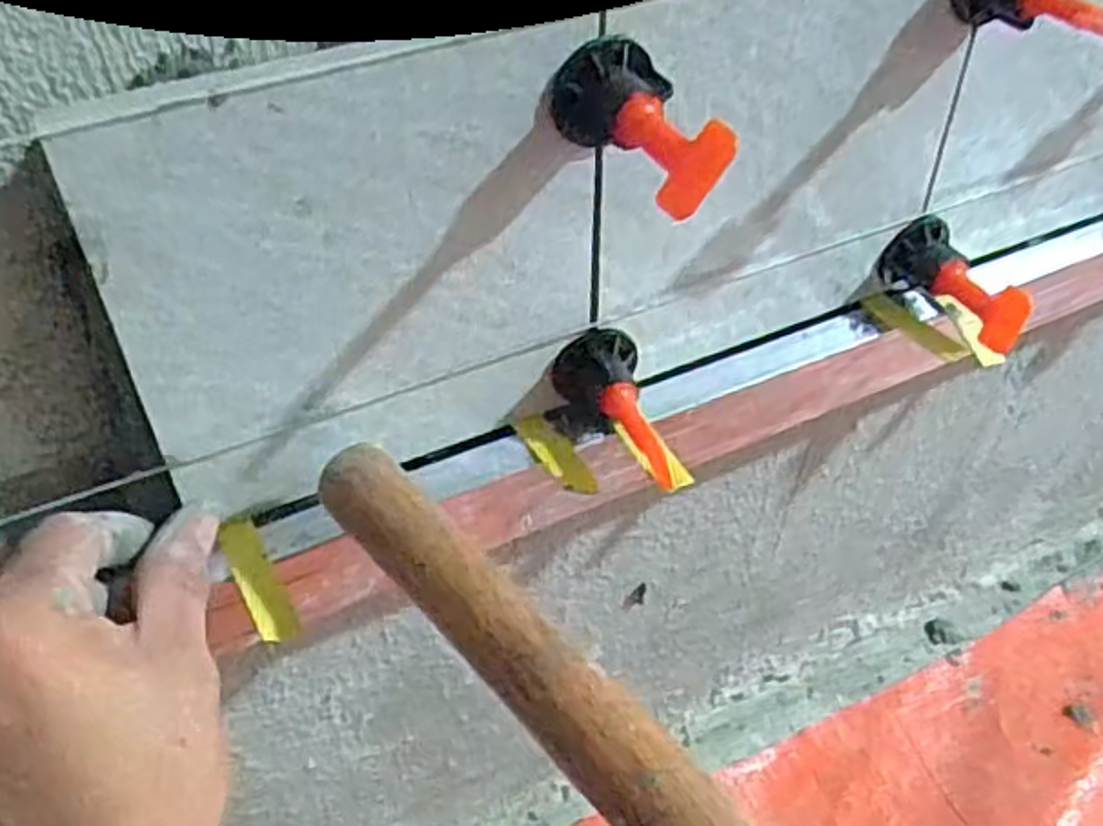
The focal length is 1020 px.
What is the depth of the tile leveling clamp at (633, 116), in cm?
28.0
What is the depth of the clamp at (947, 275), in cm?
40.3
